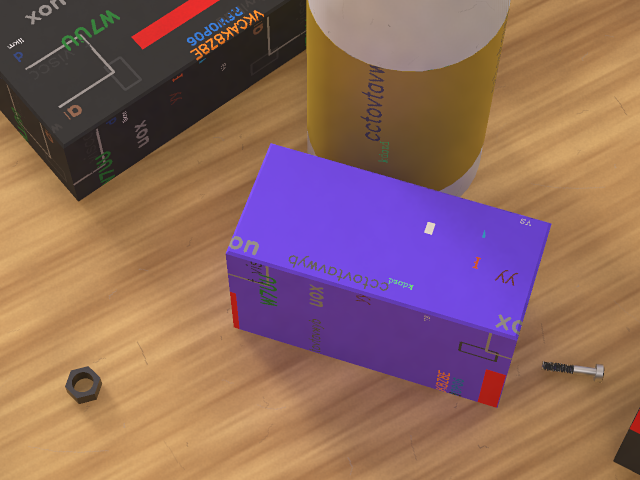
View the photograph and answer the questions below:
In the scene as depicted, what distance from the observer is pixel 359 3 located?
40.2 centimetres

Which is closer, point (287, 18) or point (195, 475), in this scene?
point (195, 475)

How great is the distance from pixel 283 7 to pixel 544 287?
0.126 meters

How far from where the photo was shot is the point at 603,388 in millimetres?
466

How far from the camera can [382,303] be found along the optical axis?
1.392 ft

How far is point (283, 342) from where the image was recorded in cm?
47.1

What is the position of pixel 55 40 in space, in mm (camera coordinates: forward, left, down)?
(484, 86, -65)

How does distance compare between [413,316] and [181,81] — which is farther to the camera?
[181,81]

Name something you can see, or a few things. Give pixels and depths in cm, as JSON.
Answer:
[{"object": "nut", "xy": [79, 376], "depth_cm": 46.4}, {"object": "bolt", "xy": [576, 369], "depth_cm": 46.4}]

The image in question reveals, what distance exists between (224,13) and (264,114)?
4.1 cm

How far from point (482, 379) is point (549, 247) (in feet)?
0.208

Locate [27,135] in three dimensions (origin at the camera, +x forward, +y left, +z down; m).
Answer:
(0.499, 0.098, -0.035)

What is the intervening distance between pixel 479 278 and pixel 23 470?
150 mm

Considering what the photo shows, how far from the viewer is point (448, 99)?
433 millimetres

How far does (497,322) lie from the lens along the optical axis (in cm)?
41.9

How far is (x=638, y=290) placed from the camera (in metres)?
0.482

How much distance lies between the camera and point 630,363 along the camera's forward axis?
470 millimetres

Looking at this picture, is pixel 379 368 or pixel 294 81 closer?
pixel 379 368
